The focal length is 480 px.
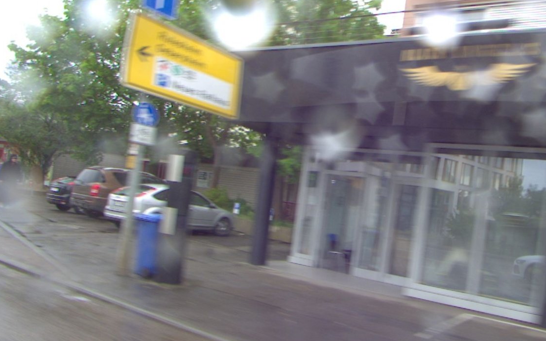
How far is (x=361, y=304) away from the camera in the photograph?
7897 mm

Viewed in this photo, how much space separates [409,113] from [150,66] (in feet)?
14.4

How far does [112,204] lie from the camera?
1497 centimetres

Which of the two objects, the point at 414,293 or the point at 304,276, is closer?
the point at 414,293

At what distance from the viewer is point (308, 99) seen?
1039 cm

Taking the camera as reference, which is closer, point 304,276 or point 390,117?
point 390,117

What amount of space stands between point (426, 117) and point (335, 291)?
3.55 m

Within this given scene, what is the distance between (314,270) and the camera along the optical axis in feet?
37.0

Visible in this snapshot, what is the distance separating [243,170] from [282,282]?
68.0 feet

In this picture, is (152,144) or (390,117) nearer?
(390,117)

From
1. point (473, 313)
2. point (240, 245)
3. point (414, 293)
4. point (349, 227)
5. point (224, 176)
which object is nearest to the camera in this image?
point (473, 313)

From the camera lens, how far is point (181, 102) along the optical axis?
29.9 feet

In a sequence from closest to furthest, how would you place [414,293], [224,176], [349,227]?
[414,293] → [349,227] → [224,176]

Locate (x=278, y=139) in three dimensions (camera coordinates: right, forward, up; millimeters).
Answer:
(168, 11352, 684)

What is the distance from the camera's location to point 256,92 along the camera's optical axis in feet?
31.8

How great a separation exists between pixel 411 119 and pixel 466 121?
3.04 feet

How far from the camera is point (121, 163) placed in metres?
36.1

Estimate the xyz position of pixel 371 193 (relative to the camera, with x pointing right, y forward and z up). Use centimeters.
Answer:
(228, 1092, -49)

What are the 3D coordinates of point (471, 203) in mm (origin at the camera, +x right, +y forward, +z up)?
(3629, 8405, -562)

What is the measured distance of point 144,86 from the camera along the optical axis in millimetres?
8620

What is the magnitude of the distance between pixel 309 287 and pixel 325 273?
2.23m

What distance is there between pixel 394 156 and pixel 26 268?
7.31 metres

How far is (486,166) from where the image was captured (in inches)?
321
